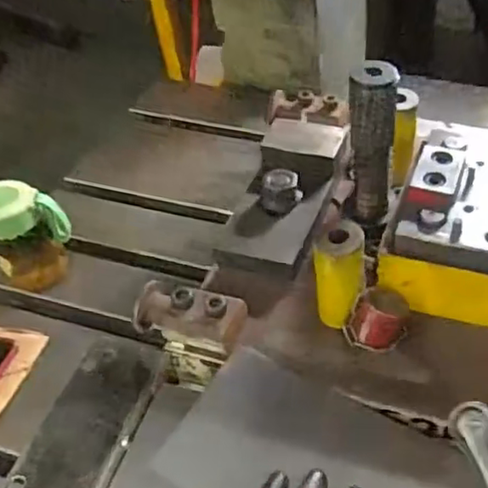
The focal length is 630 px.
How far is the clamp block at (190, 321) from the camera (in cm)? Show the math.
Endpoints: (135, 301), (243, 329)
Physical size ≈ 9.4 cm
Apparent size = sqrt((243 - 135)^2 + (329 - 301)^2) = 112 px
Depth = focal length * physical size / apparent size = 630 * 9.4 / 112 = 52.9 cm
